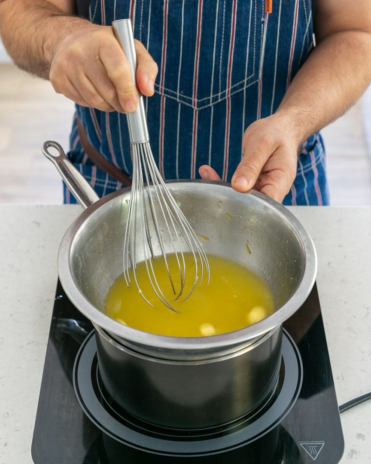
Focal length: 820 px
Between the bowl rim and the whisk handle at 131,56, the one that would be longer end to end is the bowl rim.
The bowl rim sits 68cm from the camera.
